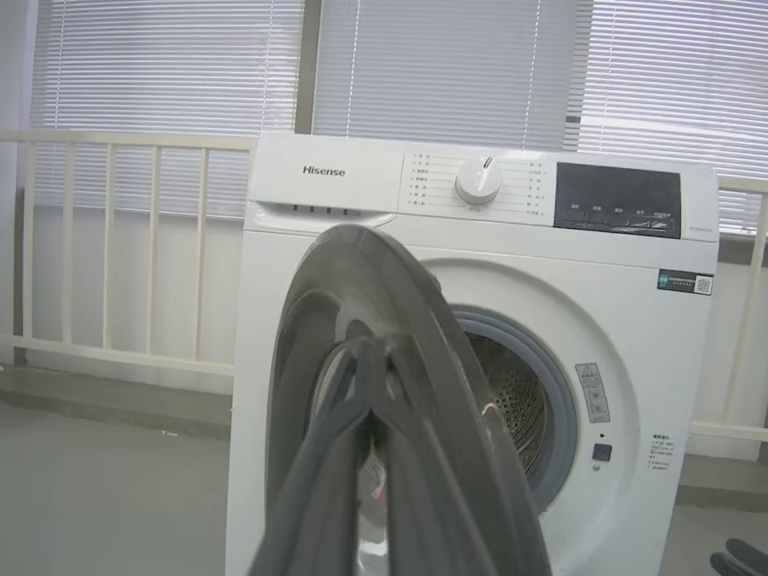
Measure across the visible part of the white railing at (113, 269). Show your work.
Physical size ≈ 81.1 cm
Edges: (113, 360), (115, 132)
Size in the image = √((115 - 113)² + (360 - 132)²) = 228 px
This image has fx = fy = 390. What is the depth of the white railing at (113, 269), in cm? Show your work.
Depth = focal length · physical size / size in the image = 390 · 81.1 / 228 = 138.7 cm
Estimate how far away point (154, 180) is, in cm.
134.4
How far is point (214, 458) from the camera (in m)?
1.208
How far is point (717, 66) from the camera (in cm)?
120.3
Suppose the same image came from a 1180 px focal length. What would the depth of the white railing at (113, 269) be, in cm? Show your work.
Depth = focal length · physical size / size in the image = 1180 · 81.1 / 228 = 419.7 cm
